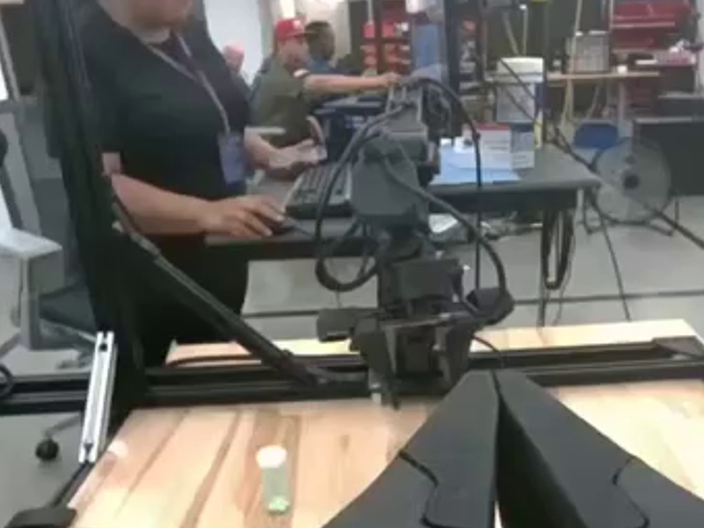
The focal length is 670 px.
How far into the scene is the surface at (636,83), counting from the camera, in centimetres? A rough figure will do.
Maybe 422 centimetres.
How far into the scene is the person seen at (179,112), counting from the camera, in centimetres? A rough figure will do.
Maybe 122 centimetres.
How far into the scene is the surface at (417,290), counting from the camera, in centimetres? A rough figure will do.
Maybe 62 centimetres.
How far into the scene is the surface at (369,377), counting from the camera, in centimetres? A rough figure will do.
Maybe 84 centimetres.
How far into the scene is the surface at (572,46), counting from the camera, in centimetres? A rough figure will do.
Maybe 419 centimetres.
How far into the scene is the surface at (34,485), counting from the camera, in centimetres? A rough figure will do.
Maybe 226 centimetres.
